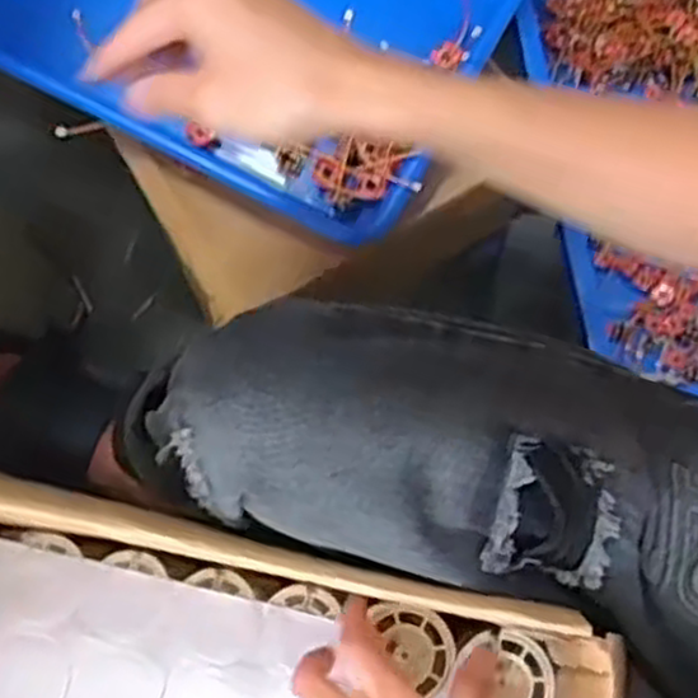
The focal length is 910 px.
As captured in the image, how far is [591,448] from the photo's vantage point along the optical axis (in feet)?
1.355

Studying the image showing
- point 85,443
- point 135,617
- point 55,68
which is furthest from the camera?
point 85,443

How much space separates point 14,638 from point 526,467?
0.361 meters

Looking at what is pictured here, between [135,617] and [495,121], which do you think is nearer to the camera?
[495,121]

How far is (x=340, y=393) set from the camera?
0.380 meters

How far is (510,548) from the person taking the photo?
39.8 centimetres

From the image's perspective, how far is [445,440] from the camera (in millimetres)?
387

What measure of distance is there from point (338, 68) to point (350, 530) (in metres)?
0.198

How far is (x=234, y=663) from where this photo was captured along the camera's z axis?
0.567 m

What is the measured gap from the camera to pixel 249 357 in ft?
1.283

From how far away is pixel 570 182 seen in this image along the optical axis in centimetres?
42.0

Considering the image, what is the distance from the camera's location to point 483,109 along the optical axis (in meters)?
0.400

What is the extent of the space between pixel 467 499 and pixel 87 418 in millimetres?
461

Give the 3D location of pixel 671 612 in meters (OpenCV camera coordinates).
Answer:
(0.153, 0.124, 0.430)

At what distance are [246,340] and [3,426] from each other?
407mm

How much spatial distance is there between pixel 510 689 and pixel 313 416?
231mm

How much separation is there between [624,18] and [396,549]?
75.5 cm

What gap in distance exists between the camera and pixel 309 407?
1.247 feet

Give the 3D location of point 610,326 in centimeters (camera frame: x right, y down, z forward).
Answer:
(25.5, -2.2, 87.1)

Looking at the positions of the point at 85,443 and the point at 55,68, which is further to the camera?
the point at 85,443

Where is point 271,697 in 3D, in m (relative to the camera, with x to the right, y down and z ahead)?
(-0.045, 0.205, 0.555)

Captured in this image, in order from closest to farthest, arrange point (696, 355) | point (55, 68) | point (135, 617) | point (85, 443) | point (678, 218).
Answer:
1. point (678, 218)
2. point (135, 617)
3. point (55, 68)
4. point (85, 443)
5. point (696, 355)

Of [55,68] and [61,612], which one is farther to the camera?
[55,68]
